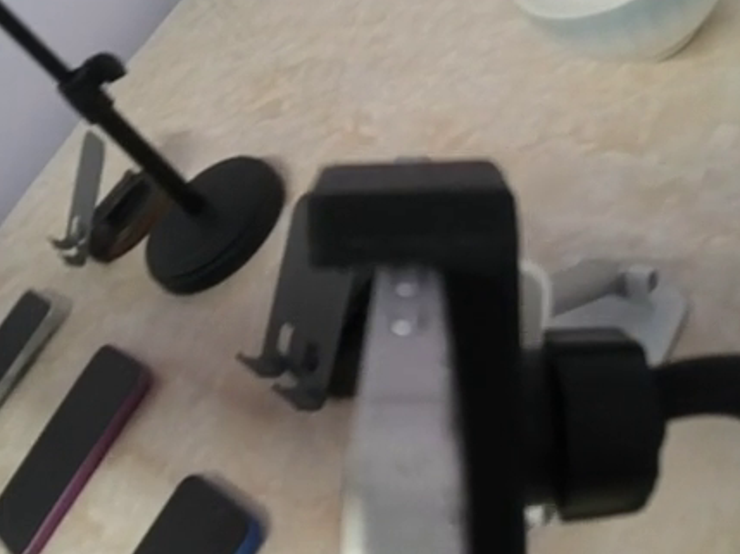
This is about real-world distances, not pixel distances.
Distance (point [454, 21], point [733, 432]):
15.3 in
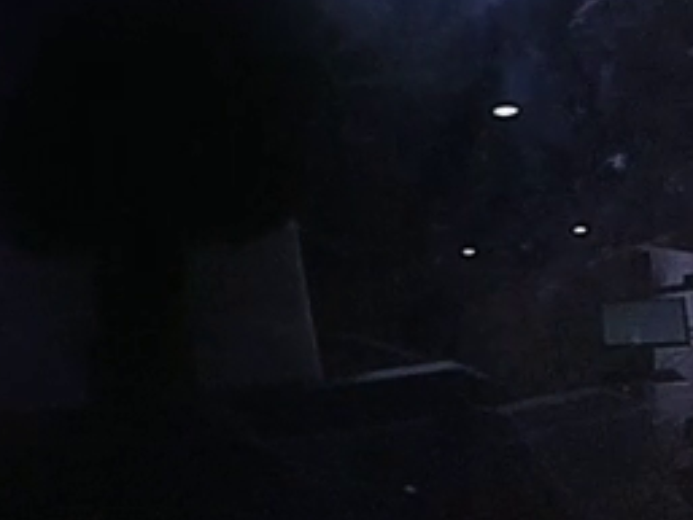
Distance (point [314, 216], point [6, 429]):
0.9 in
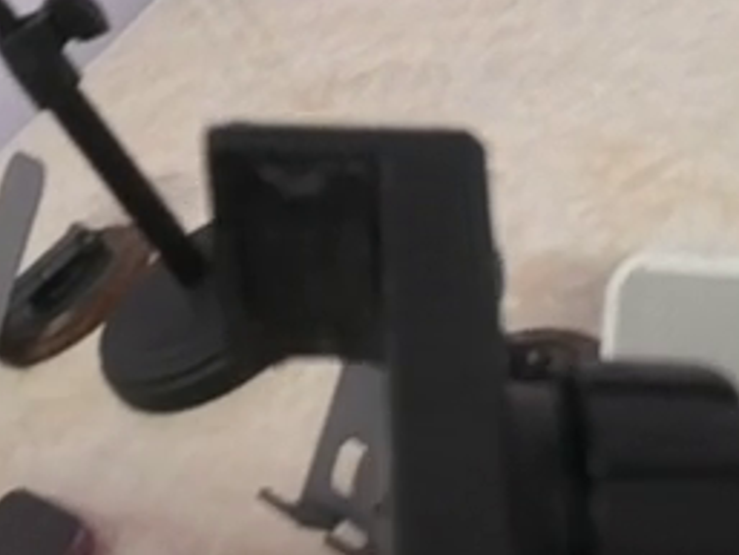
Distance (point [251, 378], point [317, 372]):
1.3 in
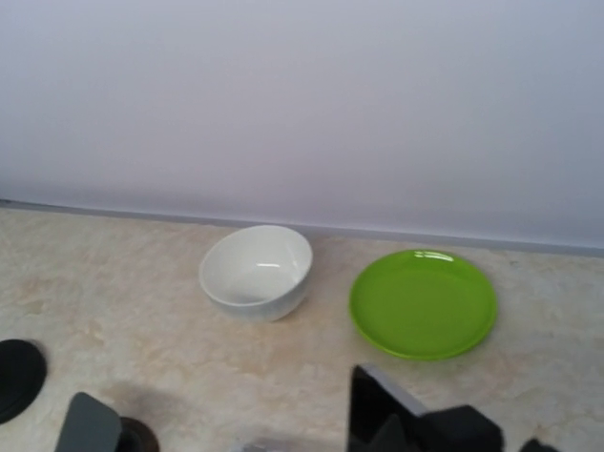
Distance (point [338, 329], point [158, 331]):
7.8 in
